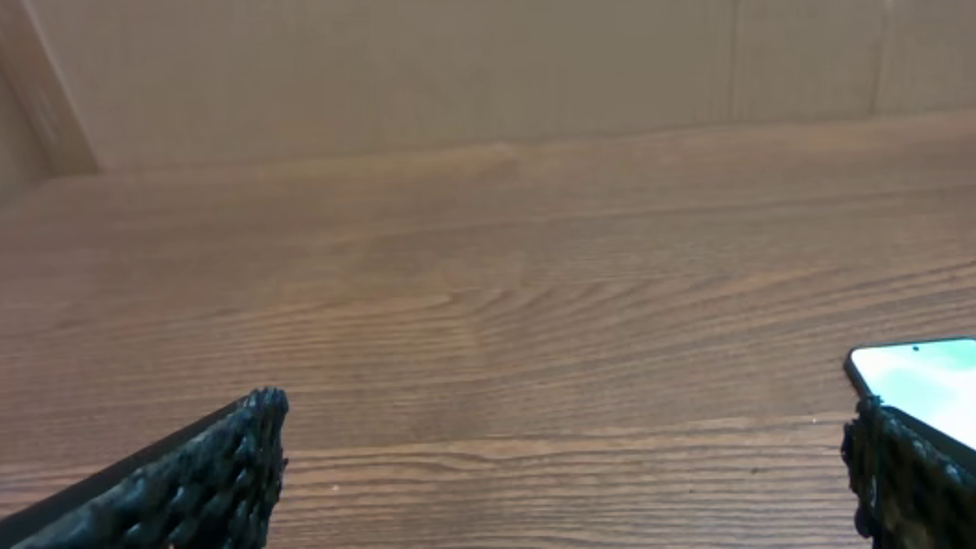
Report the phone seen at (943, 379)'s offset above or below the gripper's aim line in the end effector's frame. Down: 13.1 cm
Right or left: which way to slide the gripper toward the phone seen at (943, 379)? Right
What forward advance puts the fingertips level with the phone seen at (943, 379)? 16.1 cm
